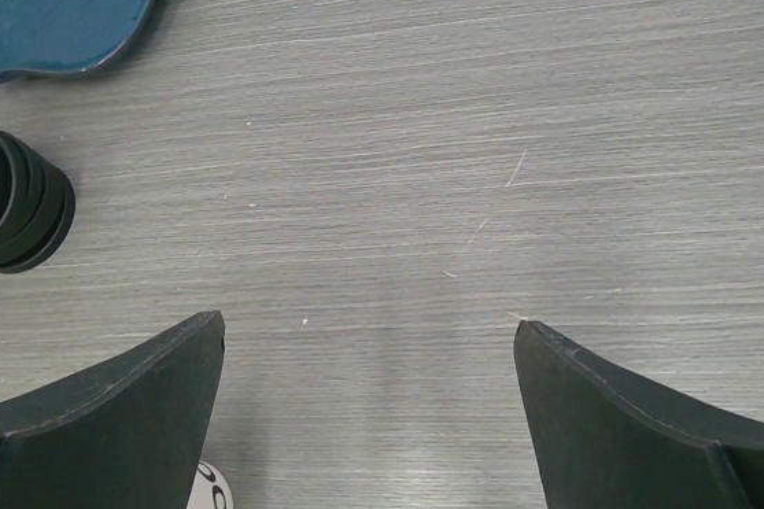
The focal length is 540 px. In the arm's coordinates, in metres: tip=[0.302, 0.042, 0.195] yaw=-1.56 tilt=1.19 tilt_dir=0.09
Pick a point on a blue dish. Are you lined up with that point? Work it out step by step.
Blue dish: pixel (55, 7)
Spot straight below the gripper: (428, 389)
Gap right in the picture ≈ -0.295 m
Gap up in the picture ≈ 0.303 m
Picture right, in the arm's axes = (cos(yaw), sin(yaw)) = (cos(-1.56), sin(-1.56)) = (0.011, -1.000)
Picture up, in the arm's axes = (-sin(yaw), cos(yaw)) = (1.000, 0.011)
Move = gap right × picture right + gap up × picture up = -0.295 × (0.011, -1.000) + 0.303 × (1.000, 0.011) = (0.300, 0.298) m
New position = tip + move = (0.302, 0.042) + (0.300, 0.298) = (0.602, 0.340) m
Distance to move = √(0.300² + 0.298²) = 0.423 m
Lined up (within 0.02 m)? 0.423 ≥ 0.02, so no
